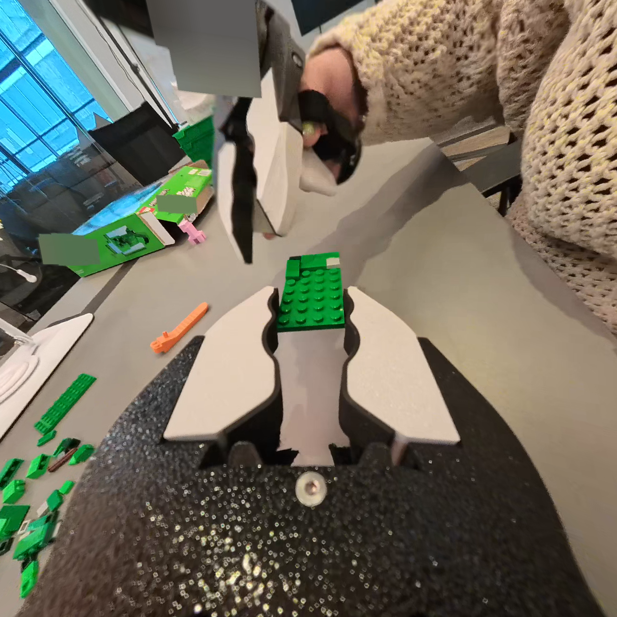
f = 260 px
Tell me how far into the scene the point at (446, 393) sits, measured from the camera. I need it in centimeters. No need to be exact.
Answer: 7 centimeters, roughly.
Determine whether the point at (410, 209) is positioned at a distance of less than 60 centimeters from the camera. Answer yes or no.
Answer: Yes.
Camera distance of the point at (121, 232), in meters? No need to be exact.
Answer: 0.48 meters or so.
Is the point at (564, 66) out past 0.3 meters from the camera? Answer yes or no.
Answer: No.
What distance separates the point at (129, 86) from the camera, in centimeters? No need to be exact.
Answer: Approximately 332 centimeters.
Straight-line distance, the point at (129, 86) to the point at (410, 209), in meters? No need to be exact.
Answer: Straight line: 4.74 meters.
